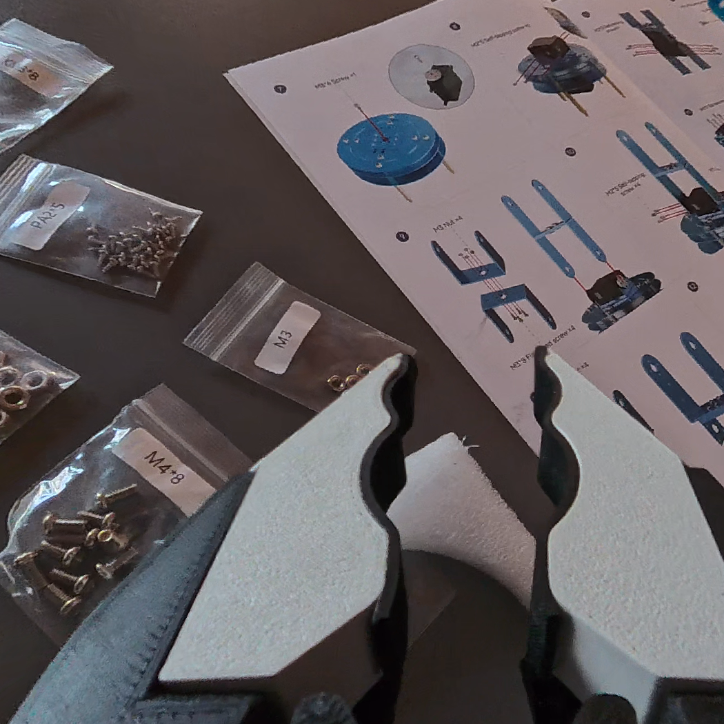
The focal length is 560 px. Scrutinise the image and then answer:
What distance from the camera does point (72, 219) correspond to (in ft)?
0.706

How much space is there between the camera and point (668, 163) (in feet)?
0.846

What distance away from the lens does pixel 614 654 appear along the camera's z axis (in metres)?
0.058

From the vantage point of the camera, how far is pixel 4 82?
0.242 metres

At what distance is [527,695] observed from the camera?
146 mm

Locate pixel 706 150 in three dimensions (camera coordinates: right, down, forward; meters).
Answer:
(0.192, -0.117, 0.284)

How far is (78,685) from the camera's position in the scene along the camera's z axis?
2.70 inches

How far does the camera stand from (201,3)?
0.931 feet

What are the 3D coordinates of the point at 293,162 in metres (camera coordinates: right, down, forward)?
(-0.023, -0.078, 0.242)

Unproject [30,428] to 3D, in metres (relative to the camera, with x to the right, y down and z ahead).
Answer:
(-0.088, 0.020, 0.178)

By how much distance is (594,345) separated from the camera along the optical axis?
0.211m

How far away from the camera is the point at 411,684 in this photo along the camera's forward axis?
147 millimetres
